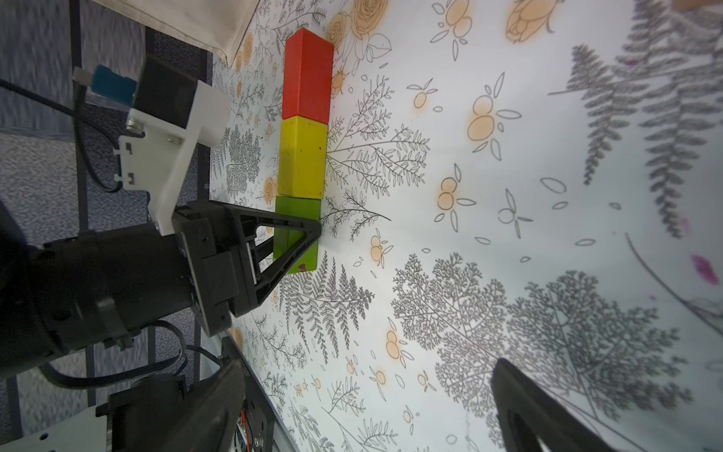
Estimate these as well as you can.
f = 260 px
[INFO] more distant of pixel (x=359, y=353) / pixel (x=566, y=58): pixel (x=359, y=353)
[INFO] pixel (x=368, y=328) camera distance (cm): 18.6
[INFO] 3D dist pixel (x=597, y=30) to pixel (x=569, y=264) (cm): 8.2
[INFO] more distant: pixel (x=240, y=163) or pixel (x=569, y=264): pixel (x=240, y=163)
